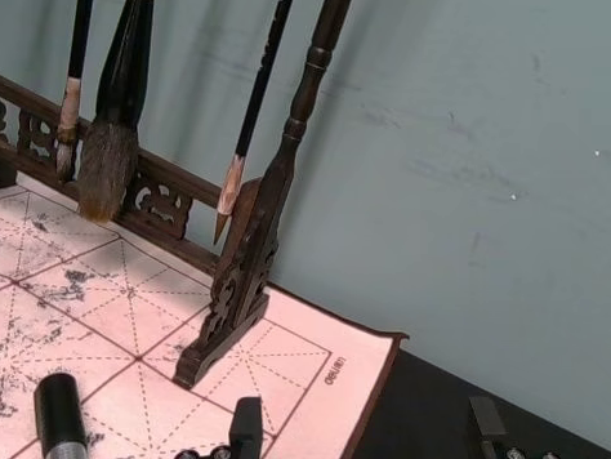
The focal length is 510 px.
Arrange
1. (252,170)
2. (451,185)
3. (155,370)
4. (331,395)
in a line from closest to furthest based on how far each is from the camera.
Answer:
(155,370), (331,395), (451,185), (252,170)

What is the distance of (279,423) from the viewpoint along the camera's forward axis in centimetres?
31.1

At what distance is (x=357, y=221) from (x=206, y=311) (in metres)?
0.139

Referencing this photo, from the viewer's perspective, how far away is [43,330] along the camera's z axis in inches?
12.59

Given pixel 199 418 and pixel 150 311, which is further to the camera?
pixel 150 311

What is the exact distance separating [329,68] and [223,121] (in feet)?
0.334

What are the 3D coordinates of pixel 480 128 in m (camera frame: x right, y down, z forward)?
(0.128, -0.074, 0.367)

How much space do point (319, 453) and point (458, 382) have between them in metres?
0.150

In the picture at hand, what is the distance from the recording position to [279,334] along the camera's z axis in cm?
39.0

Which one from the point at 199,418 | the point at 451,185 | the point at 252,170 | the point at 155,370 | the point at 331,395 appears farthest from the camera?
the point at 252,170

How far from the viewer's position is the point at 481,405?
0.150 meters

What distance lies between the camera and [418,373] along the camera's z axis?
0.391 meters

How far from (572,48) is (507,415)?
273 millimetres

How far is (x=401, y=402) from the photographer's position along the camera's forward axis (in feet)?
1.164

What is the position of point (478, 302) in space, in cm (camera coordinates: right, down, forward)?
(14.0, 5.9, 39.8)

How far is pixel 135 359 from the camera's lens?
0.323m

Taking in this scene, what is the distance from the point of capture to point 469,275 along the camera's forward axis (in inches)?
15.53

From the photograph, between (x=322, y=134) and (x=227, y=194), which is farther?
(x=322, y=134)

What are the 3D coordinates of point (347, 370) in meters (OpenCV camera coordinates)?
(0.032, 0.106, 0.375)

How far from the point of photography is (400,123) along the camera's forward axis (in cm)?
38.6

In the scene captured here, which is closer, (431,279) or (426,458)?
(426,458)

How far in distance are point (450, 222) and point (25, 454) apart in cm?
30.8
